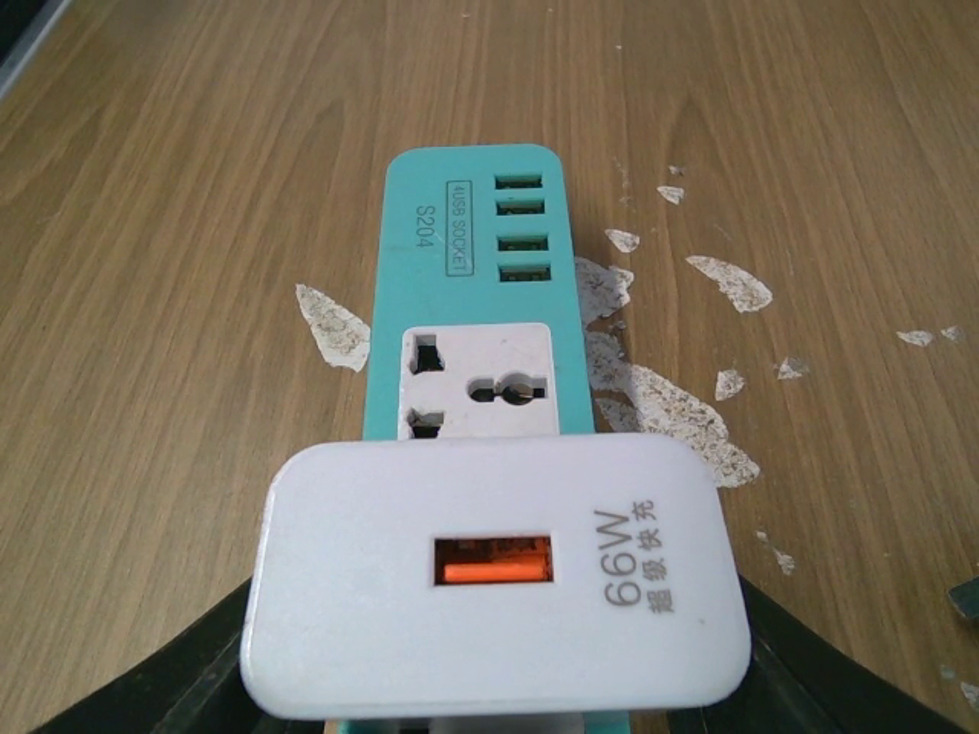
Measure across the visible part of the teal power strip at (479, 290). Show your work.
Real size ≈ 4.8 cm
Endpoints: (375, 294), (575, 288)
Apparent size = √((575 - 375)² + (294 - 288)²) = 200 px
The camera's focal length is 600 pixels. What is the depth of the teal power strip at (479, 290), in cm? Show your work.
Depth = focal length · real size / apparent size = 600 · 4.8 / 200 = 14.4 cm
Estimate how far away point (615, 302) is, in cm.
17.8
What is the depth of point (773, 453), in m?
0.153
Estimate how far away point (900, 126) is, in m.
0.213
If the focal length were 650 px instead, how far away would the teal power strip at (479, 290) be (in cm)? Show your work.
Depth = focal length · real size / apparent size = 650 · 4.8 / 200 = 15.6 cm
